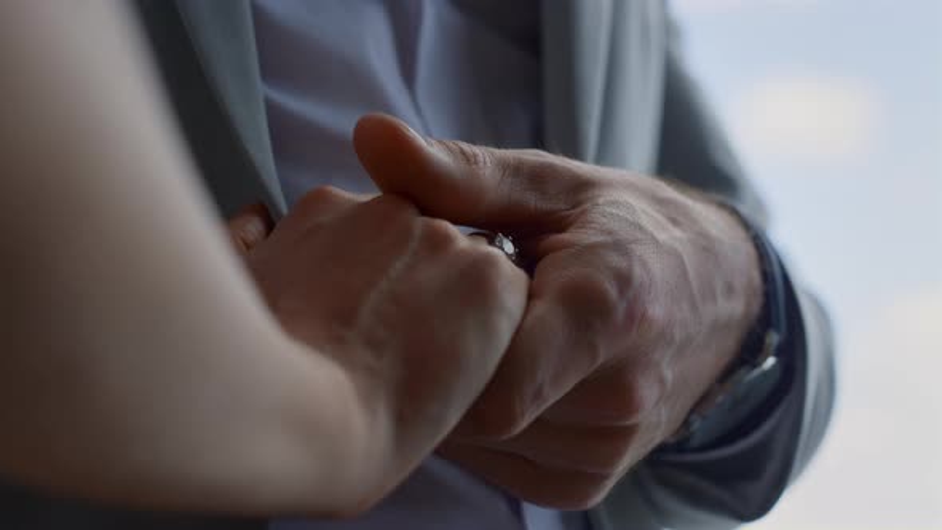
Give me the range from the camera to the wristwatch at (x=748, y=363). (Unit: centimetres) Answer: Approx. 46.1 centimetres
